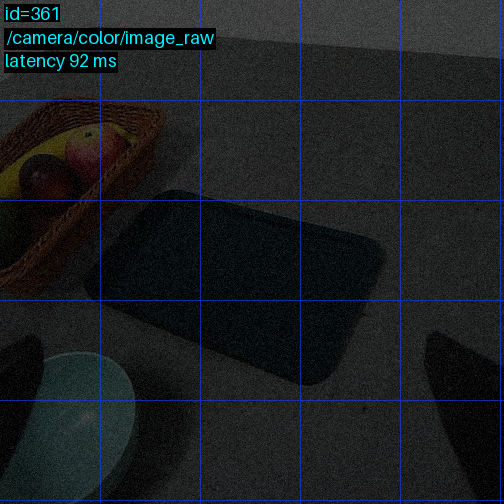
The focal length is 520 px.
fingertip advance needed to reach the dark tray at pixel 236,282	33.6 cm
